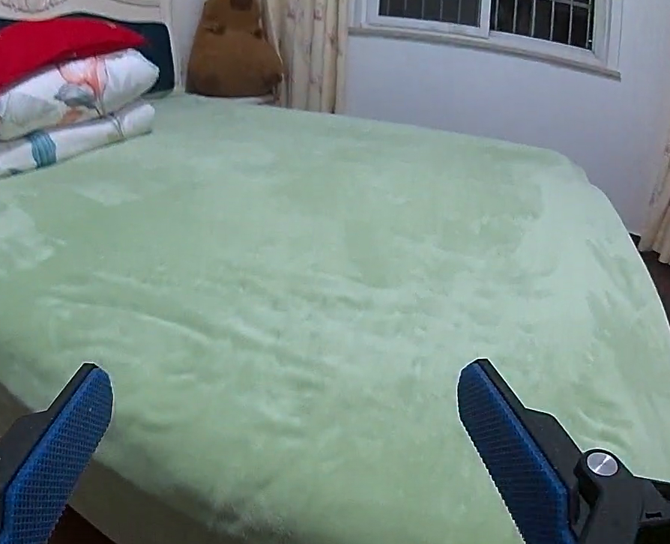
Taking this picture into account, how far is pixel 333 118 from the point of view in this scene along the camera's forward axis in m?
1.938

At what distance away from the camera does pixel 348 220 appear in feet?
2.665

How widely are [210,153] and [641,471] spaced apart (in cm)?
120.1

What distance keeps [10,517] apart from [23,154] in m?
1.299

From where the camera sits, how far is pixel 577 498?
7.2 centimetres

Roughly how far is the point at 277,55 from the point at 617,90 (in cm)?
192.9

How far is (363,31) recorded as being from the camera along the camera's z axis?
7.810 feet

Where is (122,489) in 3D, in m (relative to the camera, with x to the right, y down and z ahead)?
(-0.168, 0.182, 0.319)

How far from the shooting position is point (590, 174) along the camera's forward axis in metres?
2.182

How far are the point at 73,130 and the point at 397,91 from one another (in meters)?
1.808

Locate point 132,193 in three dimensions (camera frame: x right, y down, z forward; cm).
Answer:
(-41.8, -16.1, 88.2)

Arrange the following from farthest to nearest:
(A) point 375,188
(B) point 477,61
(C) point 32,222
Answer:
(B) point 477,61, (A) point 375,188, (C) point 32,222

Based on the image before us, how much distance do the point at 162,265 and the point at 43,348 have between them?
0.220 meters

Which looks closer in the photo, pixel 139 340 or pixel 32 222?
pixel 139 340

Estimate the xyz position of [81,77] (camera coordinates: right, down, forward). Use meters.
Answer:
(-0.739, -0.573, 1.124)

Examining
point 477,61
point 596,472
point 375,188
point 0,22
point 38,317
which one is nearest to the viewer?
point 596,472

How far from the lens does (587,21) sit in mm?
2052

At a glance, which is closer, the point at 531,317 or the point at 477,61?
the point at 531,317

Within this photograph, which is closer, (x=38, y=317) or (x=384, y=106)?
(x=38, y=317)

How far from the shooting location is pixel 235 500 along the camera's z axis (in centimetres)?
29.8

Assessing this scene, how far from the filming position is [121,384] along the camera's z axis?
0.384m

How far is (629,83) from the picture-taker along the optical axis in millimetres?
1919

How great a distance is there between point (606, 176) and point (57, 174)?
247.6cm
